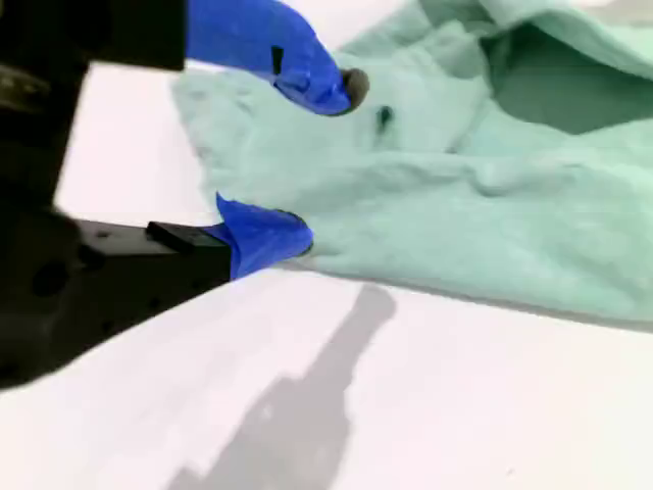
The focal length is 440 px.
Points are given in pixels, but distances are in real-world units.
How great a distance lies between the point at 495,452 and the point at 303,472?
66mm

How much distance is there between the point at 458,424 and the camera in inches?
5.88

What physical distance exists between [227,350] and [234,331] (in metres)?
0.010

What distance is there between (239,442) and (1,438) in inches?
5.20

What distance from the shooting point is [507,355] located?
15.9cm

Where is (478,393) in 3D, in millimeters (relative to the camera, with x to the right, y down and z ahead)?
(44, 60, 154)

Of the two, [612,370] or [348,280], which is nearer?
[612,370]

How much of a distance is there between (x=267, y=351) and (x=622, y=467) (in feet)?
0.435

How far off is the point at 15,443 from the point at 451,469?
20.1cm

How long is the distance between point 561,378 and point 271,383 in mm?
110

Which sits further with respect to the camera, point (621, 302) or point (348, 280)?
point (348, 280)

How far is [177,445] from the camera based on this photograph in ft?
0.593

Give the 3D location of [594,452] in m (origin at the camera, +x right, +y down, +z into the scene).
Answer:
(0.072, 0.070, 0.132)

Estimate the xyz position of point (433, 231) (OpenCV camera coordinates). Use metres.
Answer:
(0.034, -0.002, 0.180)

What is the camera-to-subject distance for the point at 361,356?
0.583 feet

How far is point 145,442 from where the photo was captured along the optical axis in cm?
18.7

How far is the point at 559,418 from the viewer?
141 mm

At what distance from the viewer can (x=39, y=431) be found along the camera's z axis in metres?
0.210

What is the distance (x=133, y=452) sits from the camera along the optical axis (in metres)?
0.186

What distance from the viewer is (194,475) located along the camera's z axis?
17.0 centimetres
